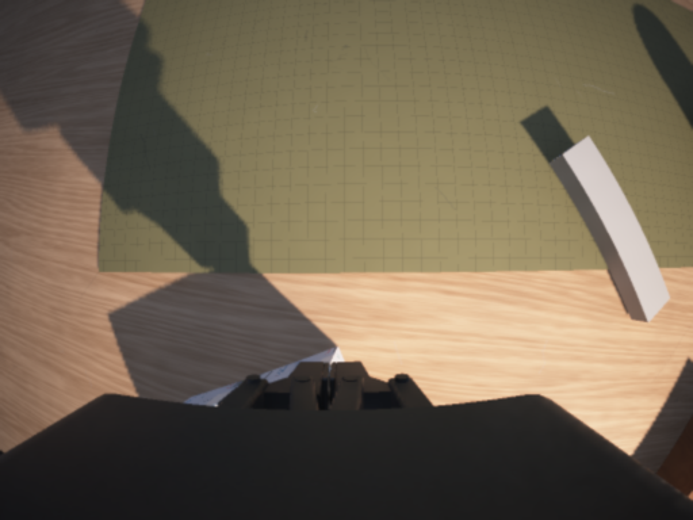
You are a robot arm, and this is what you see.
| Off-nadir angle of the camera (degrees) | 4 |
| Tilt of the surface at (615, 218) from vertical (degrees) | 90 |
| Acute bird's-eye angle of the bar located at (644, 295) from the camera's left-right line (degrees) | 57 |
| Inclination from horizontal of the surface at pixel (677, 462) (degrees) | 90 |
